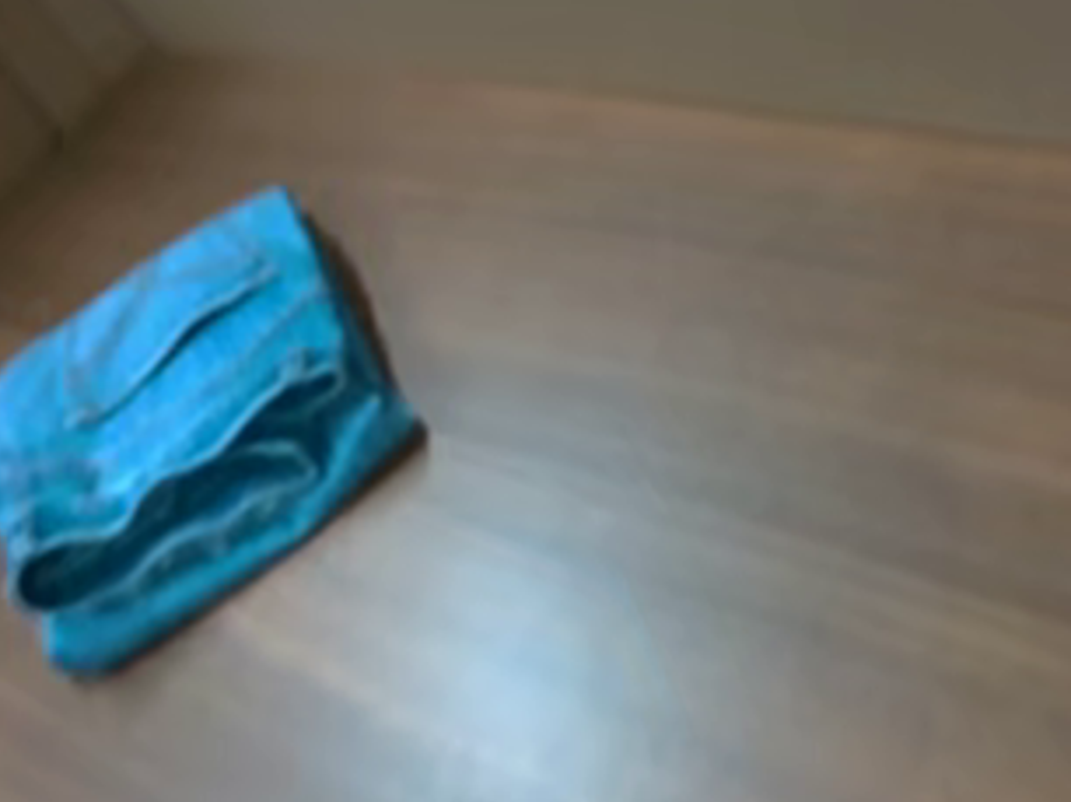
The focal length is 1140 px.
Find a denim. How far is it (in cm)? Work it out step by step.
Pixel: (197, 415)
Edges: (3, 549), (353, 316)
Apparent size = sqrt((353 - 3)**2 + (549 - 316)**2) = 420 px
True size ~ 20.1 cm
Depth = focal length * true size / apparent size = 1140 * 20.1 / 420 = 54.6 cm
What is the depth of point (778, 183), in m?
0.593
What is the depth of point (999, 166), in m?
0.547
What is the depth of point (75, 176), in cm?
84.9
